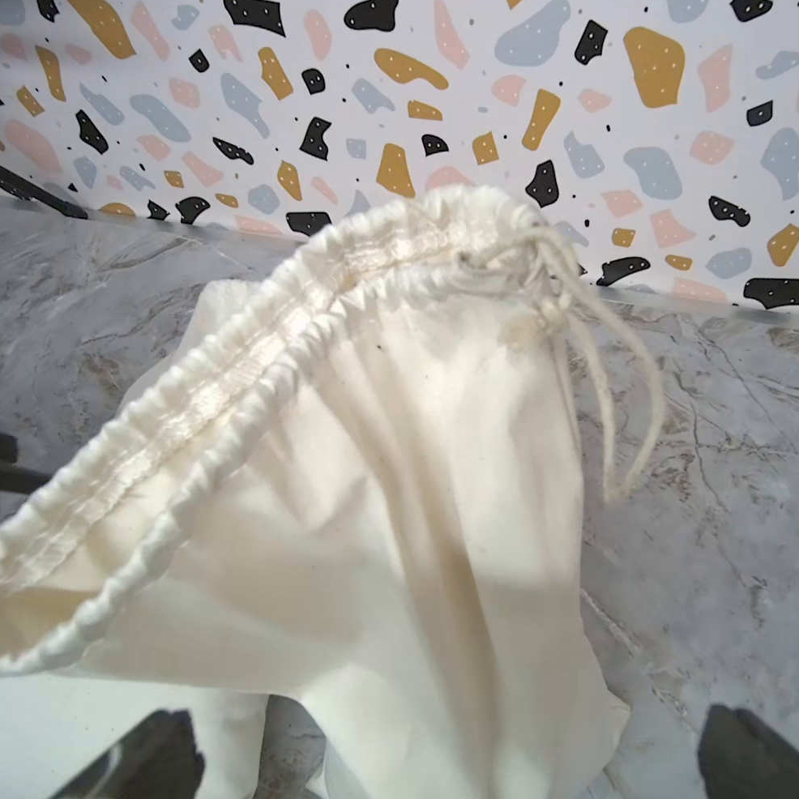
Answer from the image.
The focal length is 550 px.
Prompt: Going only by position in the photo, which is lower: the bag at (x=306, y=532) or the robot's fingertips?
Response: the robot's fingertips

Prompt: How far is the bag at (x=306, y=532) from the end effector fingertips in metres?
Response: 0.06

